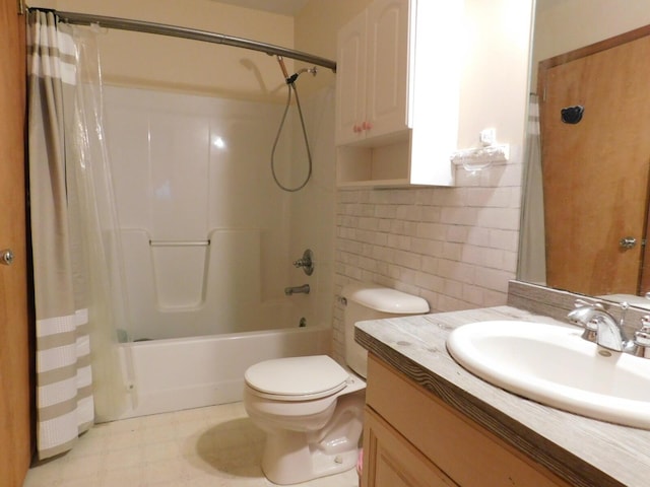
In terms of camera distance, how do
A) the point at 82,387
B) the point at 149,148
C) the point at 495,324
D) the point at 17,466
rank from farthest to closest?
the point at 149,148, the point at 82,387, the point at 17,466, the point at 495,324

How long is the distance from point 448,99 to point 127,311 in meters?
1.68

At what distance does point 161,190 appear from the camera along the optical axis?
2.60m

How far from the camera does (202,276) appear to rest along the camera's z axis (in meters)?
2.70

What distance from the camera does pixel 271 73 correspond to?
9.18ft

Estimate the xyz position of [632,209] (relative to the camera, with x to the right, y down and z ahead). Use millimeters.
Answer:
(714, -79, 921)

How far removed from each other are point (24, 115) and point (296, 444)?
1.61m

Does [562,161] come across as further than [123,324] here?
No

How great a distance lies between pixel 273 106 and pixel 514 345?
2391 millimetres

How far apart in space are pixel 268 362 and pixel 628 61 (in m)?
1.47

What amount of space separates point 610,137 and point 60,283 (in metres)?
1.88

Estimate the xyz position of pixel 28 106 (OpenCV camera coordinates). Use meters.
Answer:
(-1.11, -0.51, 1.48)

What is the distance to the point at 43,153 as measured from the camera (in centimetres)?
150

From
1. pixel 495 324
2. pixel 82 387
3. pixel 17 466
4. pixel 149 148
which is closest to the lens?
pixel 495 324

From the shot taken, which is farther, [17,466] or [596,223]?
[17,466]

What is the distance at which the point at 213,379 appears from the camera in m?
2.05

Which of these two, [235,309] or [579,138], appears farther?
[235,309]

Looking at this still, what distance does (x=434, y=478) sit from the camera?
28.5 inches

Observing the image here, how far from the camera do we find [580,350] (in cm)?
82

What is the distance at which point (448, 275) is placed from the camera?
1.43 metres

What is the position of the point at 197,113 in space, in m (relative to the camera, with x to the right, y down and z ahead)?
(-0.85, -0.87, 2.64)

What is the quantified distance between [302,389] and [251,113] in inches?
79.5

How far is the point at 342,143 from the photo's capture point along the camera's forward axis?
5.57ft
